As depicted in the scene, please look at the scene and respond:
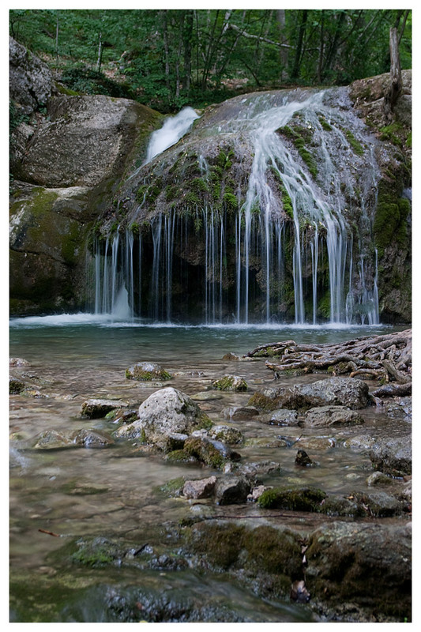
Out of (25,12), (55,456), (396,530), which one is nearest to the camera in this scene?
(396,530)

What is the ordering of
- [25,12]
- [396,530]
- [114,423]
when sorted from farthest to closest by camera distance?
[25,12]
[114,423]
[396,530]

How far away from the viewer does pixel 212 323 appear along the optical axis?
40.4ft

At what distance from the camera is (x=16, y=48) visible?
52.0ft

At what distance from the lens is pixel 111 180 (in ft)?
50.5

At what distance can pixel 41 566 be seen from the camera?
193 centimetres

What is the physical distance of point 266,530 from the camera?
203cm

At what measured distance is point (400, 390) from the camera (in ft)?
14.7

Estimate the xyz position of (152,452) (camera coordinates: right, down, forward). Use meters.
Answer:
(-0.36, 0.86, 3.21)

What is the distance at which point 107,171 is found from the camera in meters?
15.6

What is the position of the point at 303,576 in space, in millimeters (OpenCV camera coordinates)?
(339, 947, 1860)

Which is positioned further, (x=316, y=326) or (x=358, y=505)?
(x=316, y=326)

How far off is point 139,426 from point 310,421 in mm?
1287

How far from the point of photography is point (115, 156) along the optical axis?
51.8 feet

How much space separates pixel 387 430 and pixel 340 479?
958mm

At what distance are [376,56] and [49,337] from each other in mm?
18755

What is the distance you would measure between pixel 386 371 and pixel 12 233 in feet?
38.0

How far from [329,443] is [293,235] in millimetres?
8877

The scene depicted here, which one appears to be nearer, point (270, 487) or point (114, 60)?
point (270, 487)

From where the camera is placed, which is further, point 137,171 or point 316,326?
point 137,171

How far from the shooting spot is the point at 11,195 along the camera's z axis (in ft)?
48.4

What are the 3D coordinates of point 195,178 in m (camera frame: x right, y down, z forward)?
(-0.36, -3.32, 12.30)

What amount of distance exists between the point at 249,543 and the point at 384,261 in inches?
445
